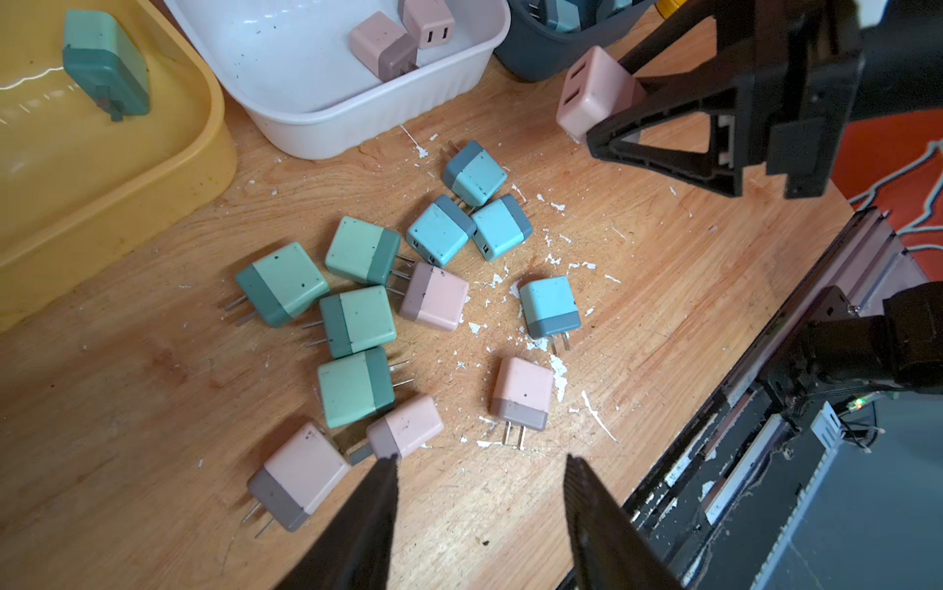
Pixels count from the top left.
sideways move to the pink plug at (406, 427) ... Left 4.5 centimetres.
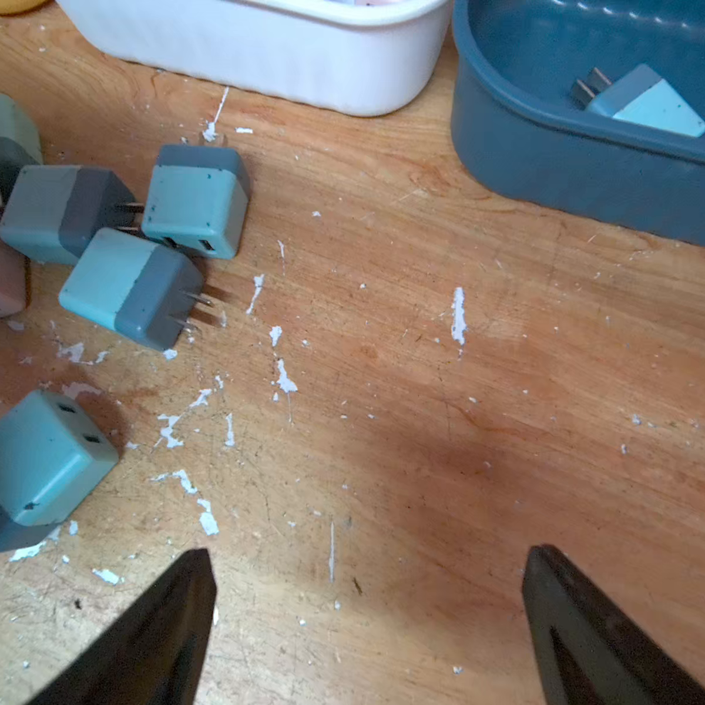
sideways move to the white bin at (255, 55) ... Left 6.0 centimetres.
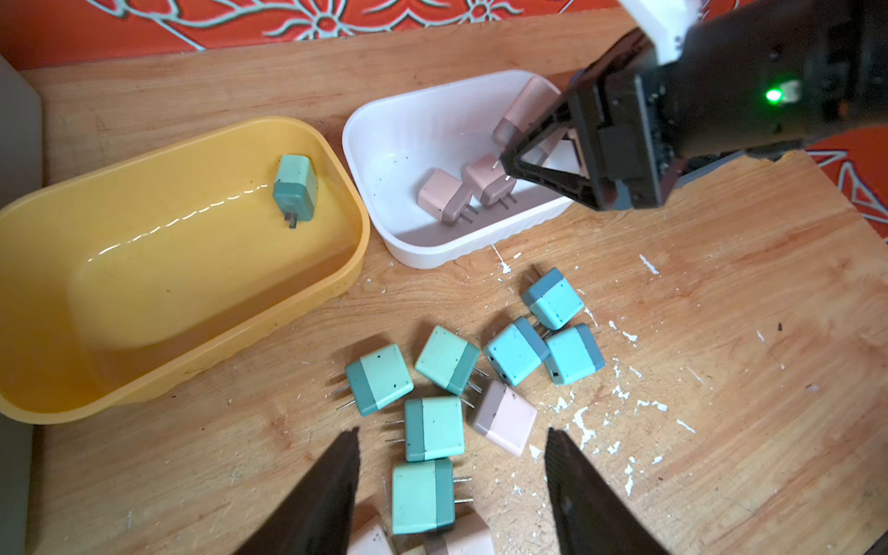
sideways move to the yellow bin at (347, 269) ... Left 7.8 centimetres.
